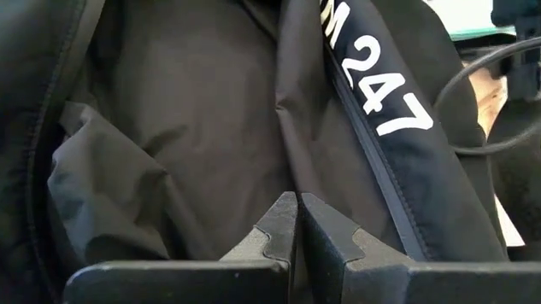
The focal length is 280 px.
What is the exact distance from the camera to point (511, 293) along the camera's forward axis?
3.5cm

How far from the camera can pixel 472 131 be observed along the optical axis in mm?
215

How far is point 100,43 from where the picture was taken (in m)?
0.191

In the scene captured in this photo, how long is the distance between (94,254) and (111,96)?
11.1cm

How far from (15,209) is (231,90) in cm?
14.5

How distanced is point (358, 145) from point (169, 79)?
143 mm

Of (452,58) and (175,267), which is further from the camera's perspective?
(452,58)

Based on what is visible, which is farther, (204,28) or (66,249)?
(204,28)

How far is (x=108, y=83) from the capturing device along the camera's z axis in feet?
0.625

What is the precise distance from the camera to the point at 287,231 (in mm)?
70

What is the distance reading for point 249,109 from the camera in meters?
0.207

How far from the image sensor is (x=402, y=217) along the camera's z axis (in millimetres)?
165

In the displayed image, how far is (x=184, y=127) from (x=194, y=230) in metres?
0.069

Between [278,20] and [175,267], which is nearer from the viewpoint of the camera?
[175,267]

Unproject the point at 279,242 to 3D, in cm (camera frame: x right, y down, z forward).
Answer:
(0.2, 2.1, 6.5)

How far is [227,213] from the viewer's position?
0.600ft

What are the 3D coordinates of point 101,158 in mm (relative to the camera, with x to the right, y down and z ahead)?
(-83, 3, 135)

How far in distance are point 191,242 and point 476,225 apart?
0.530ft

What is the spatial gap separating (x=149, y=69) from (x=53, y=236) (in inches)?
4.80

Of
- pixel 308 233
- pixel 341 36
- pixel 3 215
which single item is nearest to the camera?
pixel 308 233

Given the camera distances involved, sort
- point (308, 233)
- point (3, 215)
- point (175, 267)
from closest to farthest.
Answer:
point (175, 267)
point (308, 233)
point (3, 215)

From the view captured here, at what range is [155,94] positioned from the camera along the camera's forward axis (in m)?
0.193

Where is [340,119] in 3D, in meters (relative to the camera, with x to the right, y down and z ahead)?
(0.052, -0.024, 0.207)
